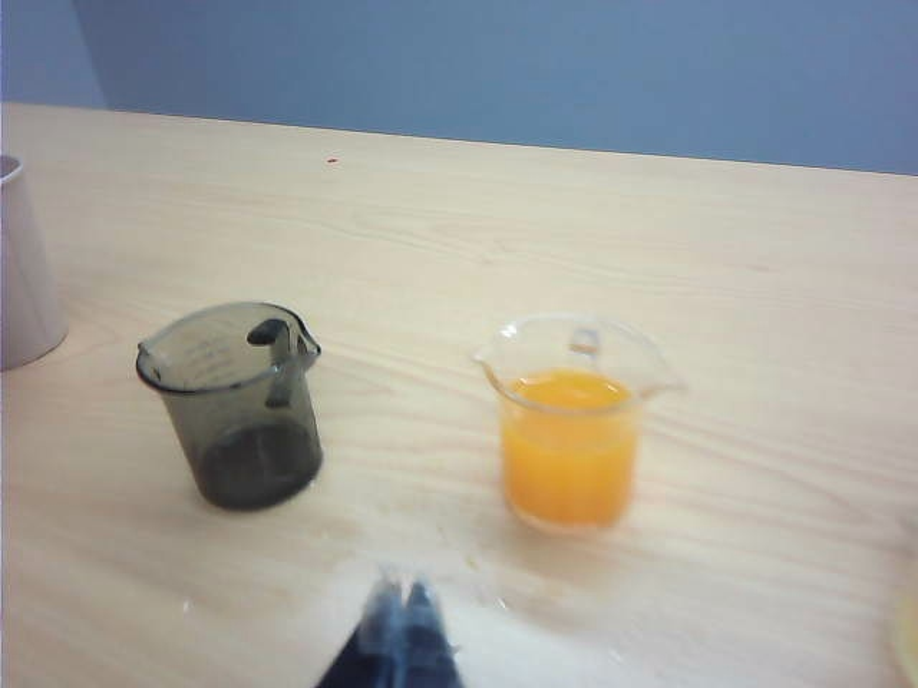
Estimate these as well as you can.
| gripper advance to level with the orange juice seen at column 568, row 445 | 0.11m |
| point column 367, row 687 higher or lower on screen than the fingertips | Lower |
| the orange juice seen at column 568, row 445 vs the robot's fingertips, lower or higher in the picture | Higher |
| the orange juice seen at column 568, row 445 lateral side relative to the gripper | Right |
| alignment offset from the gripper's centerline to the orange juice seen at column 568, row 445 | Right 0.04m / down 0.06m |
